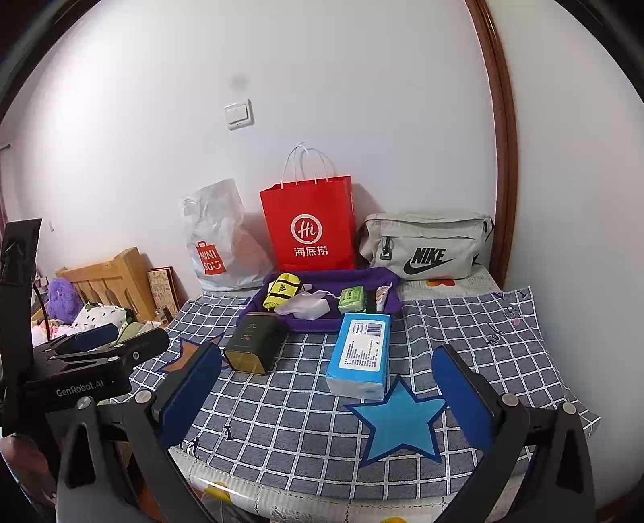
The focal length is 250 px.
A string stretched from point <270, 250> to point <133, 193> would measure 0.696 meters.
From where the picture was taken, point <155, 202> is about 0.794 meters away.
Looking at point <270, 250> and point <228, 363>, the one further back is point <270, 250>.
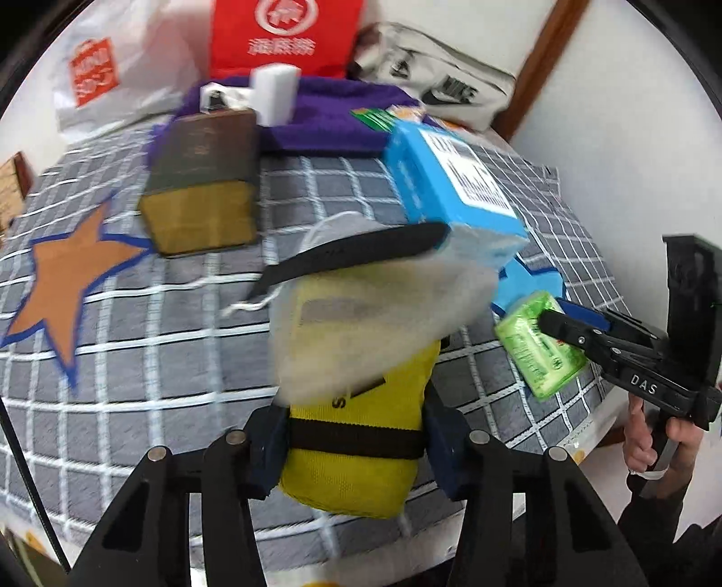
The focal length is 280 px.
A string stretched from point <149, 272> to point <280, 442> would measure 0.162 meters.
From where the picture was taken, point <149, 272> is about 0.157 meters away.
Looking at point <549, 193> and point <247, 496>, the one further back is point <549, 193>.
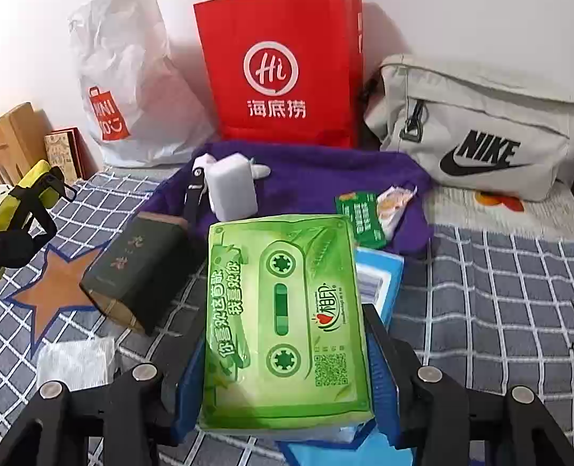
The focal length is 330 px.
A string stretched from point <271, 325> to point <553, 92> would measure 0.507 meters.
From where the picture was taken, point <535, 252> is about 0.333 meters away.
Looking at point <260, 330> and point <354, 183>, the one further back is point <354, 183>.
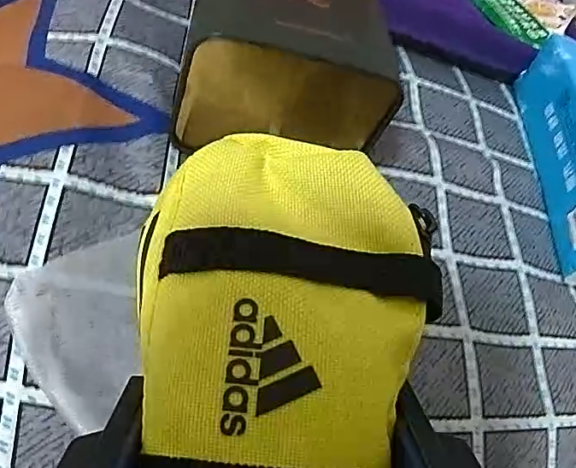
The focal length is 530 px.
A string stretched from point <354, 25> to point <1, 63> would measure 0.153 meters.
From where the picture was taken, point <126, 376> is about 0.156 meters away.
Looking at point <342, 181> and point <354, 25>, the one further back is point <354, 25>.
